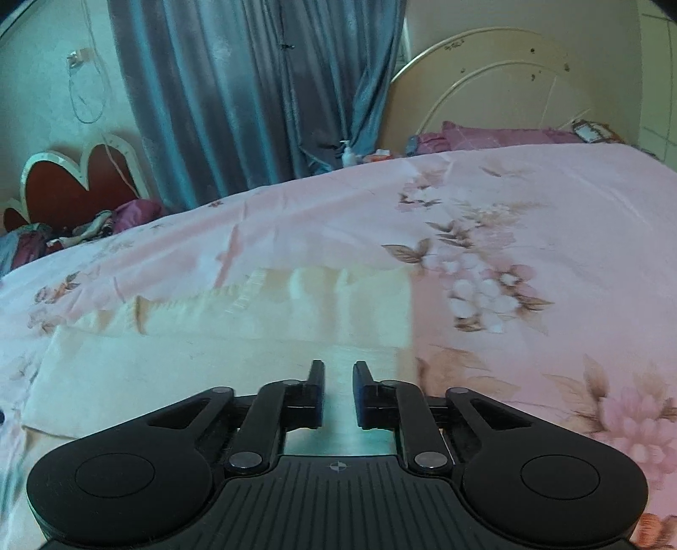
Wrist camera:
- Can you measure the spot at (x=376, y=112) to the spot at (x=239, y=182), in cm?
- I get 74.0 centimetres.
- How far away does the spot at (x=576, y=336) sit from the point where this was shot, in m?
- 0.184 metres.
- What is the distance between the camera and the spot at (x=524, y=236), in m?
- Roughly 0.280 metres.
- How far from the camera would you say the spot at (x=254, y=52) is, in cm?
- Depth: 102.3 centimetres.
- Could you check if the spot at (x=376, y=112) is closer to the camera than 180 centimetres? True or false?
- True
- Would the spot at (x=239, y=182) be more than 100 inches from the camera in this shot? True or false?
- False
